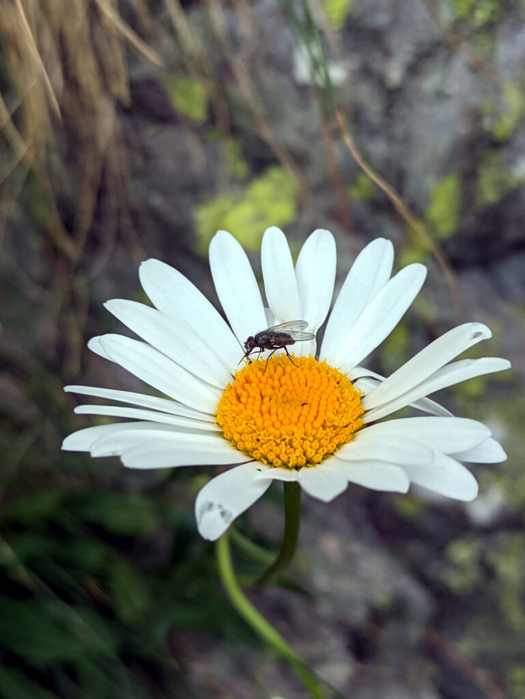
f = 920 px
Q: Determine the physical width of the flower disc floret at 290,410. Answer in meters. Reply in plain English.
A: Width-wise, the flower disc floret at 290,410 comes in at 0.017 m.
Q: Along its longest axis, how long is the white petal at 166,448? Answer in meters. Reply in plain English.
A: At its longest, the white petal at 166,448 measures roughly 0.016 m.
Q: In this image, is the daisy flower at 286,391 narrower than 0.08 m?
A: Yep
